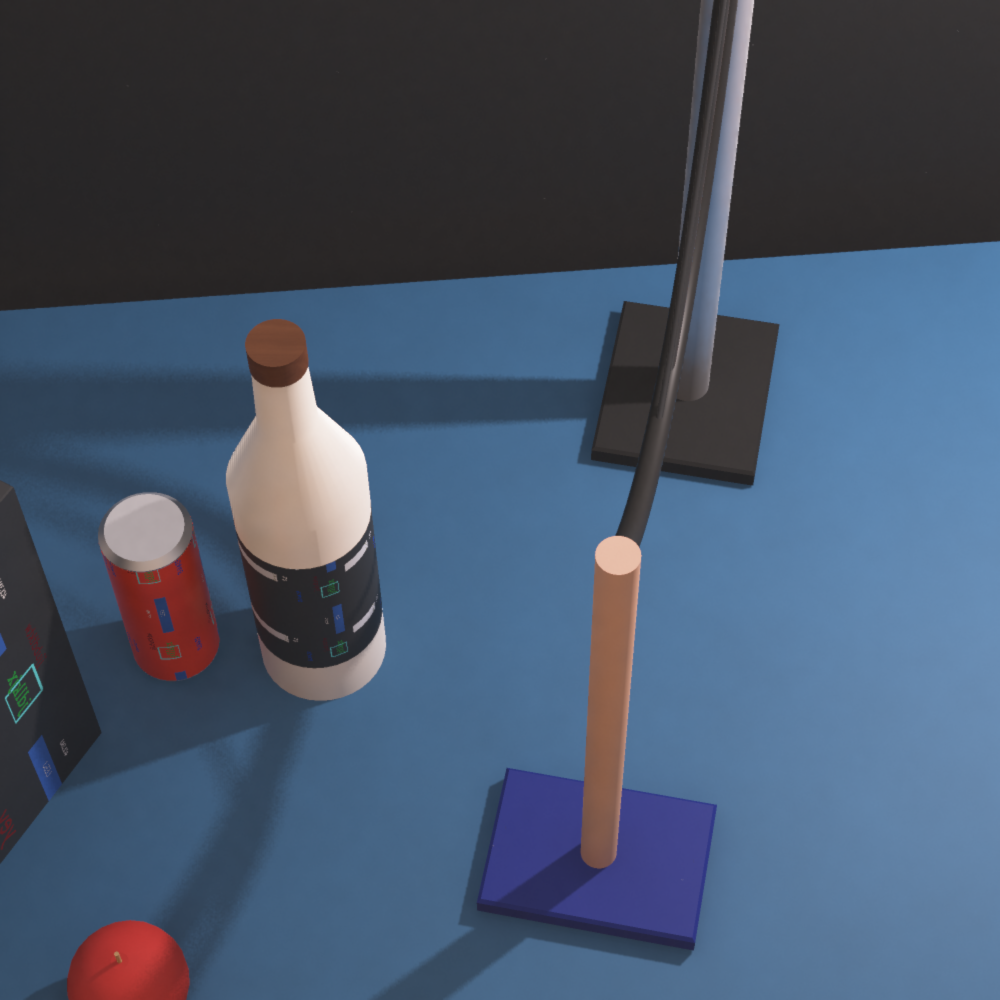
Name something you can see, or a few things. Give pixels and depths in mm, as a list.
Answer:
- can [160,585]: 1197 mm

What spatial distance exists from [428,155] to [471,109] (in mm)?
51

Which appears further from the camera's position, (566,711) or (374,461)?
(374,461)

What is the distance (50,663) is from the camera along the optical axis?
117.3 cm

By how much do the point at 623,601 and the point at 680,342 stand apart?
22.4 cm

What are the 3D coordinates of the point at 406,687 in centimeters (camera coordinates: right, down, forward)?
(-5.6, 11.3, 128.8)

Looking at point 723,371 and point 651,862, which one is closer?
point 651,862

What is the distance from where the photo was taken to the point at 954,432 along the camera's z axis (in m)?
1.39

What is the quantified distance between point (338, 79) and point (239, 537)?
0.36 metres

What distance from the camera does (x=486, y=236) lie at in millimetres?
1511

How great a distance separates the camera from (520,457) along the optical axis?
138.1 centimetres

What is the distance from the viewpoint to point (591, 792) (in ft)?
3.71

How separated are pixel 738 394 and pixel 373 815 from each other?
37.1 centimetres

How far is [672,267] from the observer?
1.47 meters

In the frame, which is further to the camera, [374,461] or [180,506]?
[374,461]

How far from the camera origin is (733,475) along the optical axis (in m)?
1.36

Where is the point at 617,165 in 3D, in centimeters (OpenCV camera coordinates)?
(8.0, -22.9, 146.1)

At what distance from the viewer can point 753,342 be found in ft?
4.63
